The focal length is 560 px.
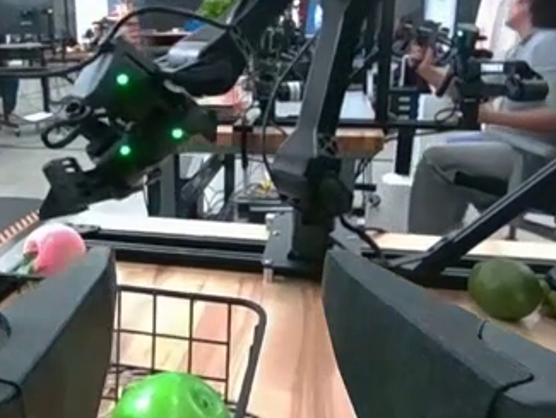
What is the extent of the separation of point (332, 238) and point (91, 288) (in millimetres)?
697

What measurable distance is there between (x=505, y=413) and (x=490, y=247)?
0.83 meters

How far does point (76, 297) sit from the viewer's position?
0.08 metres

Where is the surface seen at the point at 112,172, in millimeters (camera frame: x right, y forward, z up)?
(-171, 552, 38)

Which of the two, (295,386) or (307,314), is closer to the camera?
(295,386)

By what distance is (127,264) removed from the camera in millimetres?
769

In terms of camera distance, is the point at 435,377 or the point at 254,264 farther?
the point at 254,264

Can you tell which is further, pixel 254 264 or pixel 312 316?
pixel 254 264

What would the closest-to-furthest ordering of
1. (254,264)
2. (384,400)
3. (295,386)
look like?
(384,400) < (295,386) < (254,264)

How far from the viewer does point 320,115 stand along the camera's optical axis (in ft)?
2.13

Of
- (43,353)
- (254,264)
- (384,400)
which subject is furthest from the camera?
(254,264)

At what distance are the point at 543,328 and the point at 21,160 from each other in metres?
4.88

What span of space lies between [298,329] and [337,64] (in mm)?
297

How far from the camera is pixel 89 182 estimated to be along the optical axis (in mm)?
550

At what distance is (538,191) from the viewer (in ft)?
2.38

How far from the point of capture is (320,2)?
62.4 cm

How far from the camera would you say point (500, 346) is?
2.92 inches

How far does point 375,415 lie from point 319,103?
0.58 m

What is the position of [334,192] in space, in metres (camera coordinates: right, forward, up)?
(0.067, 0.716, 0.021)

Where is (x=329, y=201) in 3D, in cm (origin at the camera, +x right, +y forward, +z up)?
(6.1, 72.2, 1.1)

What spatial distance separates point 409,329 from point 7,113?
6.06 meters

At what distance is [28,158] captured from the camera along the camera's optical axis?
482.0 centimetres

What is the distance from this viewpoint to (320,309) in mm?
683
